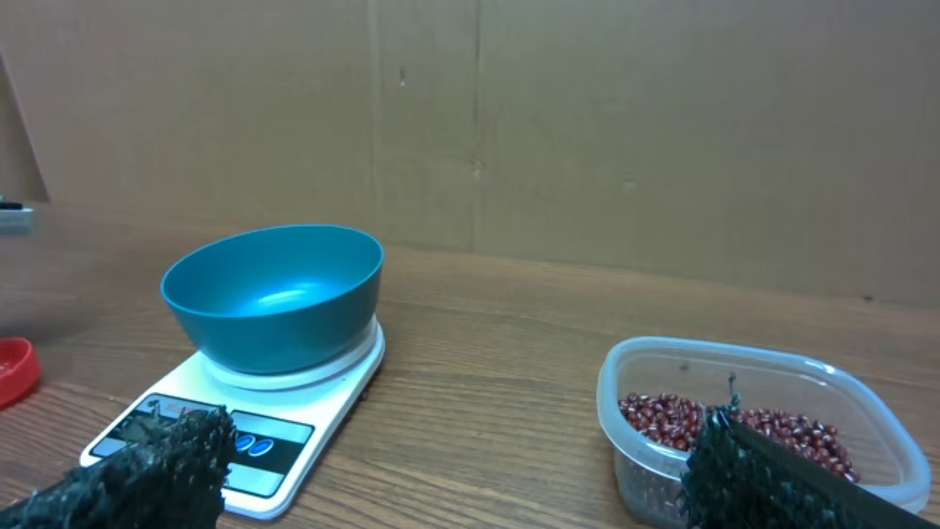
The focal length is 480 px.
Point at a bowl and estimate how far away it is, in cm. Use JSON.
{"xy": [272, 293], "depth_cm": 44.8}
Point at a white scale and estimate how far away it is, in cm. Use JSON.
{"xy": [288, 409], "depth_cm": 34.2}
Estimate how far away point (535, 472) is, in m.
0.32
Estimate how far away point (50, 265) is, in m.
0.62
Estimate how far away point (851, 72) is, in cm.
47.2
